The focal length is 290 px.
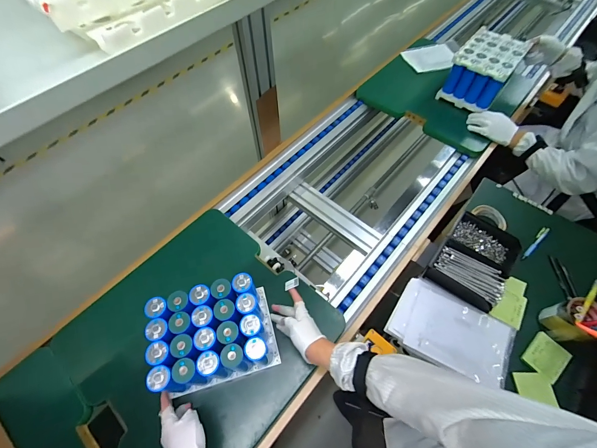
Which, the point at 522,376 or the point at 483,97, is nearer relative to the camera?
the point at 522,376

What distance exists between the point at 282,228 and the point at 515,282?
0.854 m

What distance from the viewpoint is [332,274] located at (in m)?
1.223

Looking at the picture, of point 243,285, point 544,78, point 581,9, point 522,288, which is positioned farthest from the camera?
point 581,9

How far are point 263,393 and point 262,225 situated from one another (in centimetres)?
71.9

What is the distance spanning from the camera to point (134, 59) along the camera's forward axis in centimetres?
209.5

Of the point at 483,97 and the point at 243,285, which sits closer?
the point at 243,285

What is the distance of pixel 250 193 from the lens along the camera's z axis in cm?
92.8

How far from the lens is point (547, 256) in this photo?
0.814 metres

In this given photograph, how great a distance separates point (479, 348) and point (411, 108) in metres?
0.842

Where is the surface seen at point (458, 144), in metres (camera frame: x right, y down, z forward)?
(0.557, -0.277, 1.025)

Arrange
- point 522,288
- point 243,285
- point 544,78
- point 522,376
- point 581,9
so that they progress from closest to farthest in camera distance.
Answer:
point 243,285
point 522,376
point 522,288
point 544,78
point 581,9

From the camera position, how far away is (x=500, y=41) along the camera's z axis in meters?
1.044

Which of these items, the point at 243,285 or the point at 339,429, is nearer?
the point at 243,285

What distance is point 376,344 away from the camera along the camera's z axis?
0.665 meters

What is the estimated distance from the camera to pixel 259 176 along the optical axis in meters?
0.946

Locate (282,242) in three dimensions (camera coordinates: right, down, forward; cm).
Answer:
(-7.1, 8.6, 133.9)

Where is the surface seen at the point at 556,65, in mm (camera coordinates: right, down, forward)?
(975, -600, 1112)

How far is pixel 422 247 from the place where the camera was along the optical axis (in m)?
0.804

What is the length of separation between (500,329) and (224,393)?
65.1 centimetres

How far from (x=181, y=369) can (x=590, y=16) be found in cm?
251.8

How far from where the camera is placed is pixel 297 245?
4.523ft

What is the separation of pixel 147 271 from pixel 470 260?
32.51 inches
